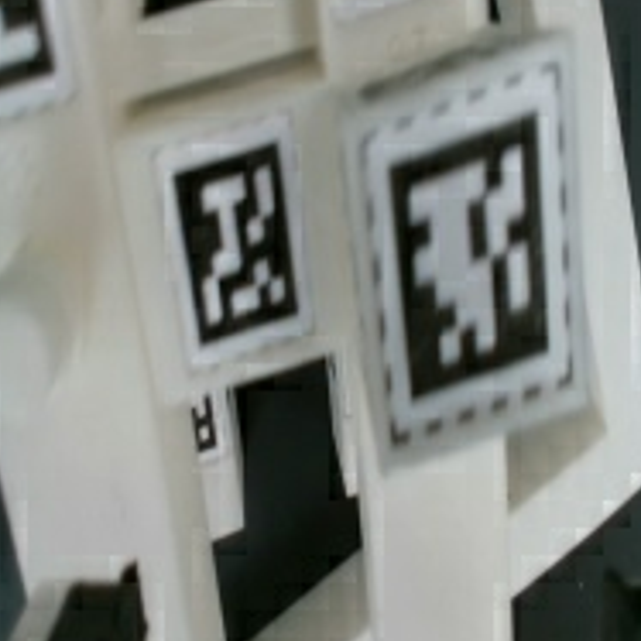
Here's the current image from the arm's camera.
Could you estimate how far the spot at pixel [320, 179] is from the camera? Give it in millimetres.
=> About 103 mm.
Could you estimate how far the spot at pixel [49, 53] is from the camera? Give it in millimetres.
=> About 94 mm.
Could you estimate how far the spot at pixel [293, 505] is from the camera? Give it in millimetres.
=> About 228 mm.
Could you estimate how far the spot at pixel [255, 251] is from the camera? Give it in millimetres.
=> About 104 mm.
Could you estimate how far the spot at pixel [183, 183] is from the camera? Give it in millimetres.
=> About 101 mm.
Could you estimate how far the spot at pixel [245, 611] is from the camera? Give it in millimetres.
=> About 235 mm.
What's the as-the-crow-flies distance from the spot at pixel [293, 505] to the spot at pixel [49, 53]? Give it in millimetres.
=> About 155 mm.
